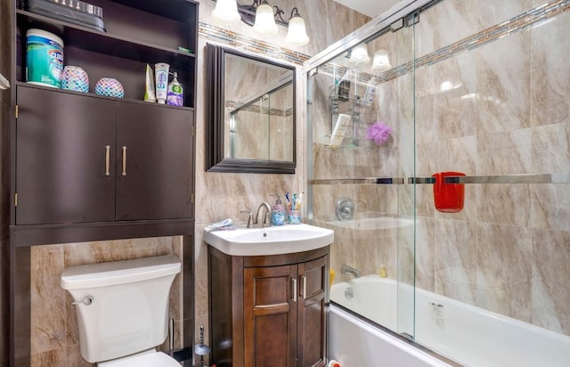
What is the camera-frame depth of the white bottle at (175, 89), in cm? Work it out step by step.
Edges: (176, 72), (173, 105)
Physical size across the view ~ 17.7 cm
Apparent size = sqrt((176 - 173)**2 + (105 - 72)**2) = 33 px
Focal length ~ 280 px
Distance = focal length * physical size / apparent size = 280 * 17.7 / 33 = 150.2 cm
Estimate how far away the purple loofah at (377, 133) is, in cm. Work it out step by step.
Edges: (368, 126), (388, 139)
Physical size across the view ~ 16.8 cm
Apparent size = sqrt((388 - 368)**2 + (139 - 126)**2) = 24 px
Distance = focal length * physical size / apparent size = 280 * 16.8 / 24 = 196.0 cm
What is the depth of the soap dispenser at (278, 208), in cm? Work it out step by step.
Edges: (278, 194), (278, 225)
Physical size across the view ~ 20.9 cm
Apparent size = 225 - 194 = 31 px
Distance = focal length * physical size / apparent size = 280 * 20.9 / 31 = 188.8 cm
